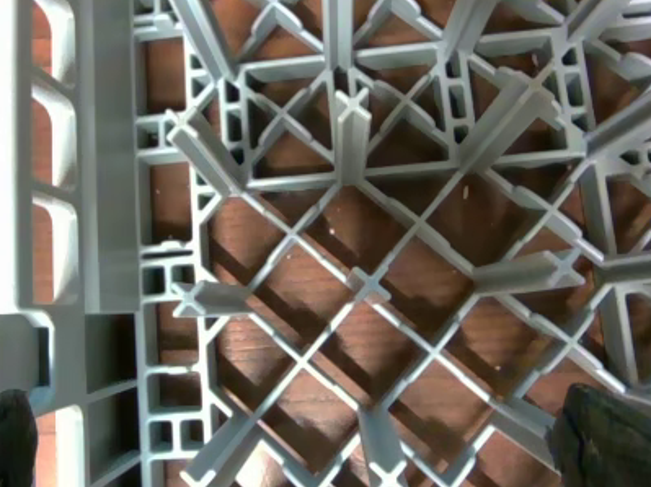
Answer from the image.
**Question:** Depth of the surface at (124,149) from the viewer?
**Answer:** I'd estimate 22.7 centimetres.

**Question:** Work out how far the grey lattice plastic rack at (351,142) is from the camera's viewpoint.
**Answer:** Somewhere near 18.3 centimetres.

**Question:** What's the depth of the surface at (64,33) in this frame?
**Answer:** The depth is 19.4 centimetres.

